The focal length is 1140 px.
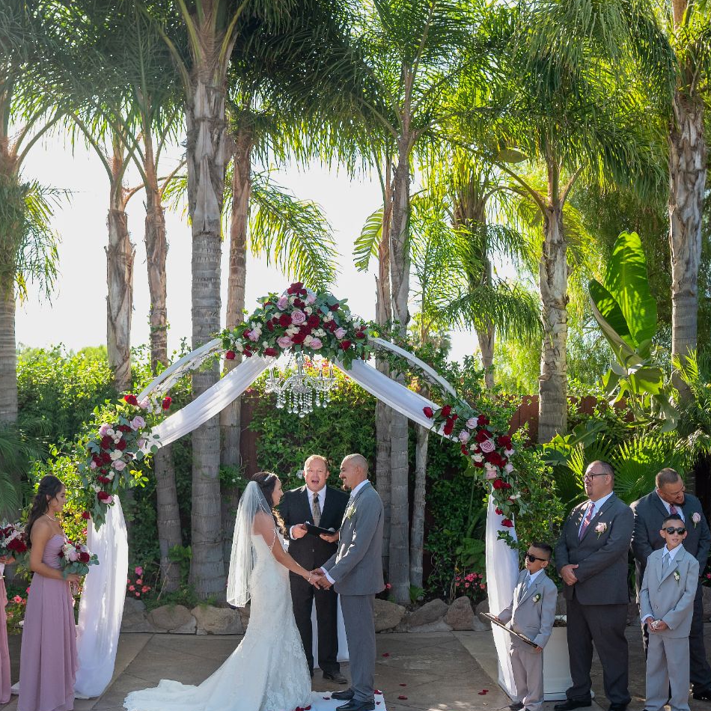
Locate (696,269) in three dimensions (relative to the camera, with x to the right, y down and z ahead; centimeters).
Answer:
(417, -105, 1393)

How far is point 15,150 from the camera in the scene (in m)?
13.2

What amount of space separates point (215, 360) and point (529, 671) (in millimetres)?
5317

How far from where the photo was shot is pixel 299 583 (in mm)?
10178

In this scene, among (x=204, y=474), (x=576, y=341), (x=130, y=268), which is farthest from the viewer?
(x=576, y=341)

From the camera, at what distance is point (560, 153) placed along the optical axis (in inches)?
540

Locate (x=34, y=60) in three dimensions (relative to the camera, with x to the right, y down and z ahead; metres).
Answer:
(-3.52, -3.22, 12.38)

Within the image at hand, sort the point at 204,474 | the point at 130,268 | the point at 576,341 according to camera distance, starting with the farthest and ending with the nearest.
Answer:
the point at 576,341 > the point at 130,268 > the point at 204,474

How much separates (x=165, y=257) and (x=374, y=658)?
8.71m

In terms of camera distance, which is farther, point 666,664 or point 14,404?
point 14,404

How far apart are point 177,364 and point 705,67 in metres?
7.57

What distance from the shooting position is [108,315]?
57.5 ft

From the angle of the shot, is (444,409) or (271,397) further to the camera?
(271,397)

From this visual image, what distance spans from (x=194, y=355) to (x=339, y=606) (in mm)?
2573

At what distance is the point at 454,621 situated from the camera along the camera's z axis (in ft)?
39.8

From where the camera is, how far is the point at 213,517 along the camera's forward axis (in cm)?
1236

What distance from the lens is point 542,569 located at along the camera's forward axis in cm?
882

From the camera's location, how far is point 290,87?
1363 centimetres

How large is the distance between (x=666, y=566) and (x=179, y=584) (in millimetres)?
6048

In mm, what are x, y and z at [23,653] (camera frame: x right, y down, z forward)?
(-2483, 2227, 8682)

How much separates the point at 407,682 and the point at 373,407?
423cm

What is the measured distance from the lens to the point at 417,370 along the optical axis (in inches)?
435
